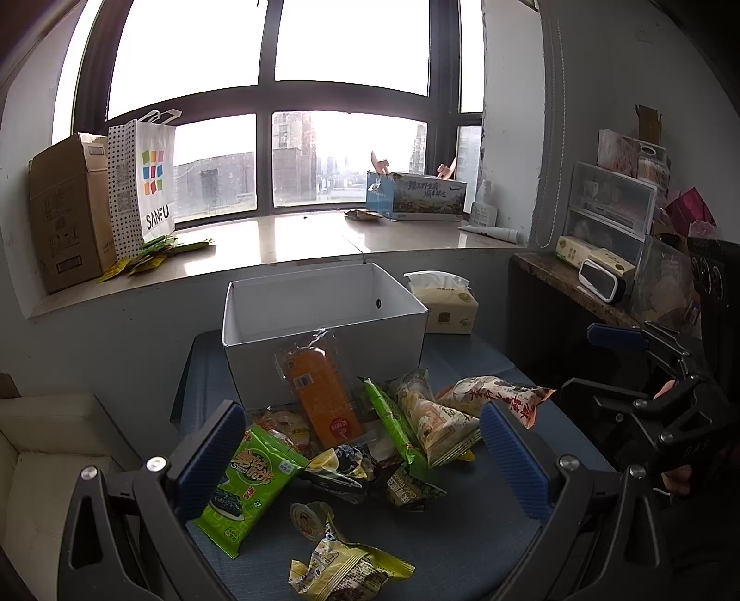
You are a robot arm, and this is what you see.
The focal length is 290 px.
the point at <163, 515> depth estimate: 4.3 cm
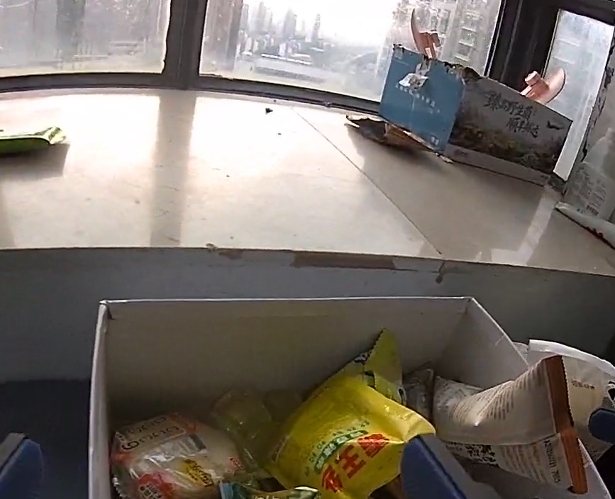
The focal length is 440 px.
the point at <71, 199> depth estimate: 31.3 cm
